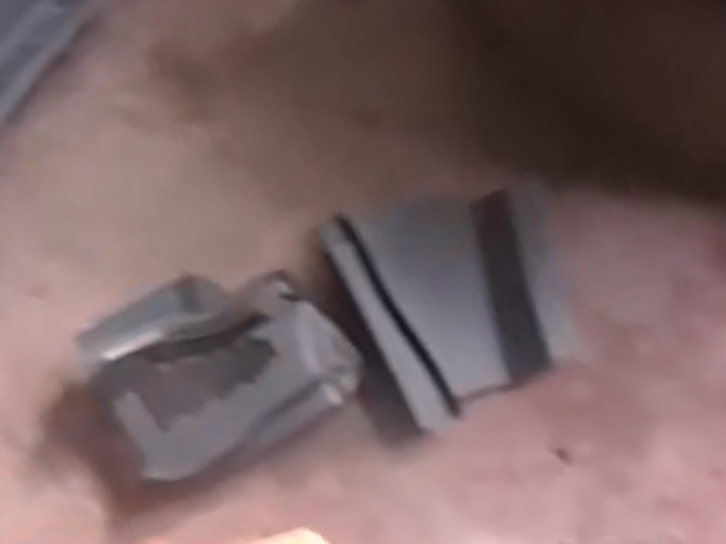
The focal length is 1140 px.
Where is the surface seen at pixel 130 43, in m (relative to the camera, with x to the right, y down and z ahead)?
(-0.221, -0.218, 1.066)

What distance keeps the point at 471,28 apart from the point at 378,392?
34.3 centimetres

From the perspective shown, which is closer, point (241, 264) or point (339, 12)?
point (241, 264)

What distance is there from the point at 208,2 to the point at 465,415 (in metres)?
0.479

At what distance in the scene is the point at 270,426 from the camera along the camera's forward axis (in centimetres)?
86.3

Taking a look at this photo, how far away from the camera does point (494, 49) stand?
3.296 ft

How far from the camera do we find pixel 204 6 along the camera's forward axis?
3.587ft

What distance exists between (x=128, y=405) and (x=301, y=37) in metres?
0.412

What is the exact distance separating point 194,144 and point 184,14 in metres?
0.146

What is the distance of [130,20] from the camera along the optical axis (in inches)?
42.34

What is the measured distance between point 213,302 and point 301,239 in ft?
0.373

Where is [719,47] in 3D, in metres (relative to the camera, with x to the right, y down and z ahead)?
(0.275, -0.175, 0.938)

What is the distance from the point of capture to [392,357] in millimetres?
907

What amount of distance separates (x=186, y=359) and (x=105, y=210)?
205 millimetres

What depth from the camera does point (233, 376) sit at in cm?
85.5

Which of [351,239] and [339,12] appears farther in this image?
[339,12]

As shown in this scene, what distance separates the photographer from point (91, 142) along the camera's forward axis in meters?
1.024

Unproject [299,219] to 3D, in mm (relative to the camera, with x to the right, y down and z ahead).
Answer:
(-55, -45, 975)

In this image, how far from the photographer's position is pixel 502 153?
0.987 meters

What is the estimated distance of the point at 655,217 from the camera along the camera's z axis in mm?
990

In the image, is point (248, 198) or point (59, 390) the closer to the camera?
point (59, 390)
